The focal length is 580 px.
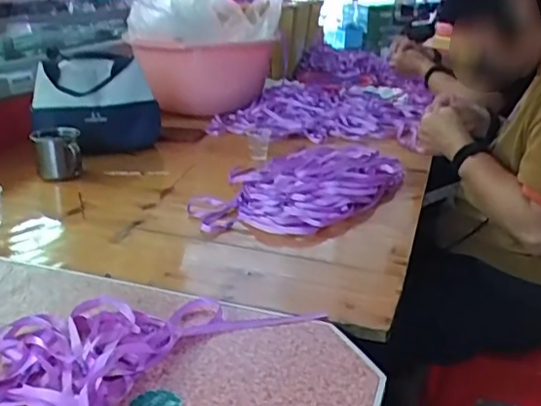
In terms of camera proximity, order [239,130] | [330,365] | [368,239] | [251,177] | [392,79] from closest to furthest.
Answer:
[330,365]
[368,239]
[251,177]
[239,130]
[392,79]

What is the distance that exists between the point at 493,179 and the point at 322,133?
1.607 feet

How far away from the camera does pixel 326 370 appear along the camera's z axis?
542 millimetres

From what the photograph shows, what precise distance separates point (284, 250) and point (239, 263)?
0.077 m

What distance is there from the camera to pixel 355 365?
54.6cm

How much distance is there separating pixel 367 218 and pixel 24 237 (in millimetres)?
495

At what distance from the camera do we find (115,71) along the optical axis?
3.786 feet

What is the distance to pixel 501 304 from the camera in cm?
90.7

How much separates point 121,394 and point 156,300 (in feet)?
0.546

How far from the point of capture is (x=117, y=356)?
520 mm

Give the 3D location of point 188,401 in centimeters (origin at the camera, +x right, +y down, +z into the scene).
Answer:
(-7.1, 17.2, 50.2)

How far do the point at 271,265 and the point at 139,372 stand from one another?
0.806ft

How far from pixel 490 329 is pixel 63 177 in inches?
29.92

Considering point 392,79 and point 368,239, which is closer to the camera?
point 368,239

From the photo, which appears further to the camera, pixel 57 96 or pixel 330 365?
pixel 57 96

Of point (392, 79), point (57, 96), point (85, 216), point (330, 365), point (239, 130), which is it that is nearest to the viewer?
point (330, 365)

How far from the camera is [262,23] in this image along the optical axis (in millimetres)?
1739

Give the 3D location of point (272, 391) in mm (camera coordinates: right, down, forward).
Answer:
(2, 168, 515)

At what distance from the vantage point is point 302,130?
1.300m

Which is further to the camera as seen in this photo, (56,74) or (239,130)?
(239,130)

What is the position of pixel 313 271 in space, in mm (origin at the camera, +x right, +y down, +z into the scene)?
(53, 85, 715)

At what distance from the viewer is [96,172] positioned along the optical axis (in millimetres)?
1051

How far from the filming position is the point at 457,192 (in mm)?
1051
